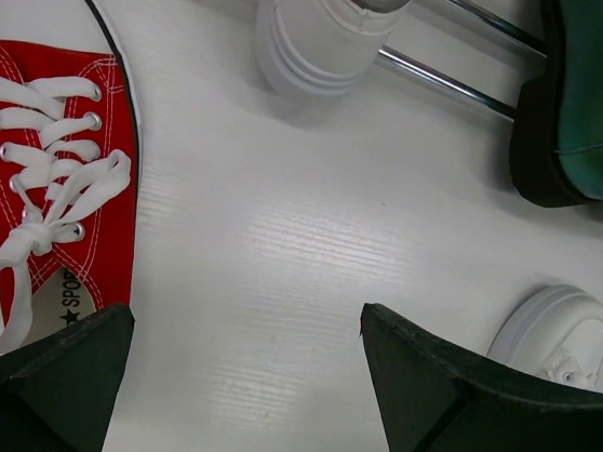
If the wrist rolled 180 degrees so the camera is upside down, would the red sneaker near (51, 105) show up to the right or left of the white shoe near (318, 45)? right
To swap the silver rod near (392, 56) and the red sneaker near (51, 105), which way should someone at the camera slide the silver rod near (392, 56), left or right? left
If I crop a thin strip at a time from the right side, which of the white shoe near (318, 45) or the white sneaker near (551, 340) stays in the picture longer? the white shoe
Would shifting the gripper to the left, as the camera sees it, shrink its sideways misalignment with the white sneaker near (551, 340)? no
